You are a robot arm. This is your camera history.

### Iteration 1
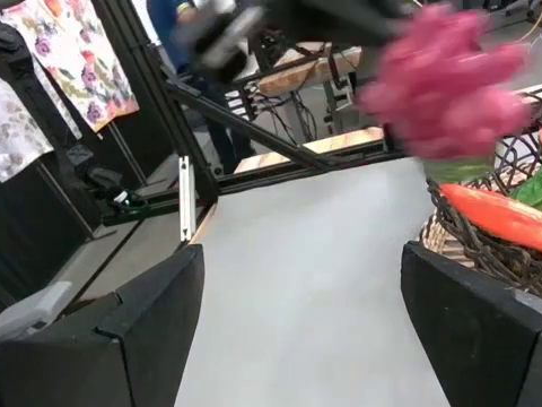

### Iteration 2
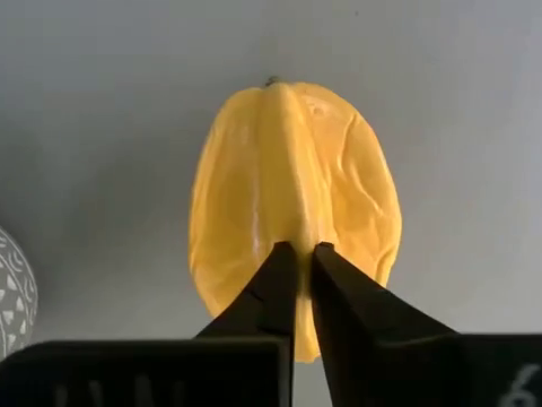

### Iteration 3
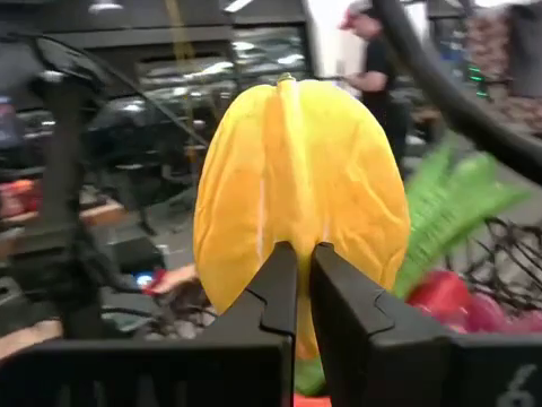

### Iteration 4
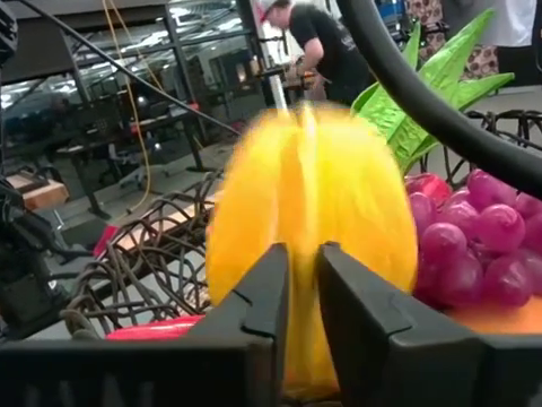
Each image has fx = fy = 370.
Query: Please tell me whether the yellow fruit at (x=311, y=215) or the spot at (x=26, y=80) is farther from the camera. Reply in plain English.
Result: Measured from the camera, the farther of the yellow fruit at (x=311, y=215) and the spot at (x=26, y=80) is the spot at (x=26, y=80).
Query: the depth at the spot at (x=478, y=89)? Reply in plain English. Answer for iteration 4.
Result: The photo places the spot at (x=478, y=89) at a depth of 22.1 cm.
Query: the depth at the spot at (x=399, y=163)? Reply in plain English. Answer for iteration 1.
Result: The depth of the spot at (x=399, y=163) is 55.9 cm.
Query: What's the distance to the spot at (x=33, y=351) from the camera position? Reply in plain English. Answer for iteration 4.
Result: The spot at (x=33, y=351) sits 3.4 cm from the camera.
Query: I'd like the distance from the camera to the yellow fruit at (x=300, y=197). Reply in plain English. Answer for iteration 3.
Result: The yellow fruit at (x=300, y=197) lies at roughly 10.5 cm from the camera.
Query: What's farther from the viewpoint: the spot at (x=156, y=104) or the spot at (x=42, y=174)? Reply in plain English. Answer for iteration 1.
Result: Between the spot at (x=156, y=104) and the spot at (x=42, y=174), the greater distance from the camera belongs to the spot at (x=42, y=174).
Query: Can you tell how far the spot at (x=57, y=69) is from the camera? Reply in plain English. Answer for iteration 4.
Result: From where the picture was taken, the spot at (x=57, y=69) is about 362.6 cm away.
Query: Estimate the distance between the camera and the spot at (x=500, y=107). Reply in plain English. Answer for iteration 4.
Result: The camera is separated from the spot at (x=500, y=107) by 380.2 cm.
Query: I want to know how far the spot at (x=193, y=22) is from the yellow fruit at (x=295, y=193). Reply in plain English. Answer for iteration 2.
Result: The distance from the spot at (x=193, y=22) to the yellow fruit at (x=295, y=193) is 8.4 cm.
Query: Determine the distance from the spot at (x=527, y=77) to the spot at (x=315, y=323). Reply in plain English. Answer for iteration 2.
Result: In the real scene, the spot at (x=527, y=77) and the spot at (x=315, y=323) are separated by 14.3 cm, point to point.
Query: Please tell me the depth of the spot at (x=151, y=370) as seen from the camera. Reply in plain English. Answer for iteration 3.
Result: The spot at (x=151, y=370) has a depth from the camera of 3.5 cm.
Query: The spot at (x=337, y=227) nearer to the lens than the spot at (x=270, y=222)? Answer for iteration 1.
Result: Yes.
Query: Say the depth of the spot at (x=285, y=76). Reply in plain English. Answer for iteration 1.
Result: The estimated depth of the spot at (x=285, y=76) from the camera is 155.6 cm.
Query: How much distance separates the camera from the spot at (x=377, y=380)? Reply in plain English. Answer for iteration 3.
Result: From where the picture was taken, the spot at (x=377, y=380) is about 5.5 cm away.
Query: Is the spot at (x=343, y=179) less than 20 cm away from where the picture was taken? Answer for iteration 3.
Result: Yes.
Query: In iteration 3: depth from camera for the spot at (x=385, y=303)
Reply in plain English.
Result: The photo places the spot at (x=385, y=303) at a depth of 6.9 cm.
